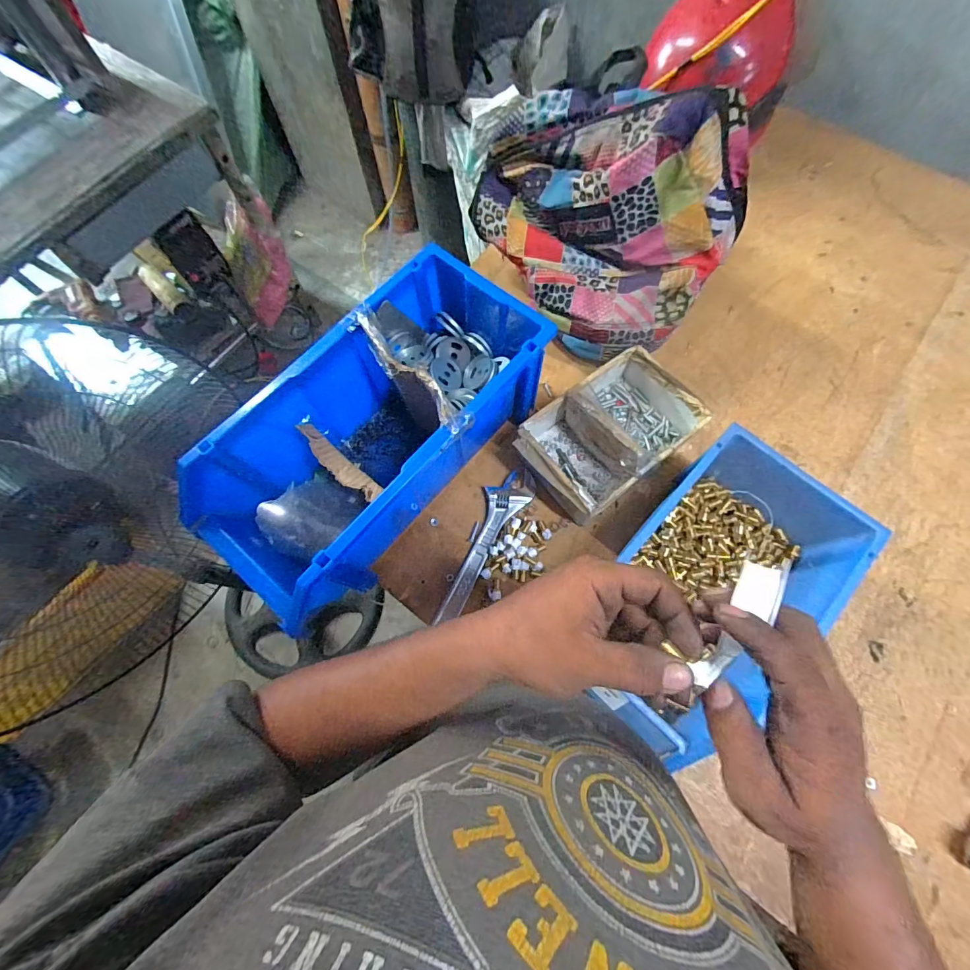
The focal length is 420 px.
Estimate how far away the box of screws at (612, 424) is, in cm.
58.8
